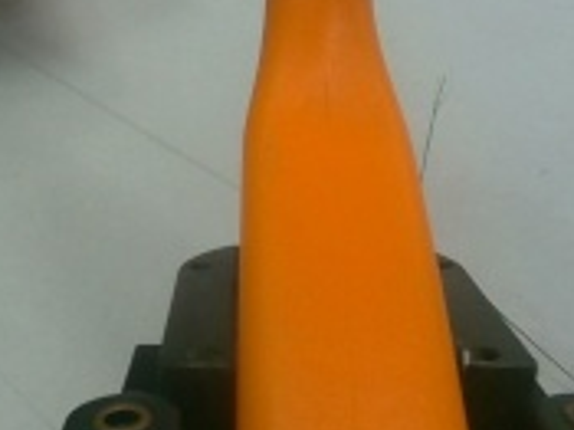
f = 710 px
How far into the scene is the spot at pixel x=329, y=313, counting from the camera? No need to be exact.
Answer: Approx. 8 cm.
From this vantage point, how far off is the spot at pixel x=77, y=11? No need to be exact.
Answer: Approx. 31 cm.
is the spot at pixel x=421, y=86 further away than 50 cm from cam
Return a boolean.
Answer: False
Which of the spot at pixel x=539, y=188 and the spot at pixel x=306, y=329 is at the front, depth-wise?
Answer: The spot at pixel x=306, y=329.
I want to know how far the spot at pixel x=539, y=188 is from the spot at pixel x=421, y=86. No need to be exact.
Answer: Approx. 6 cm.
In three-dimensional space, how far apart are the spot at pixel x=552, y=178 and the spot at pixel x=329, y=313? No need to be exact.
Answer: Approx. 16 cm.
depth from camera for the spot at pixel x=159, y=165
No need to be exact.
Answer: Approx. 24 cm.
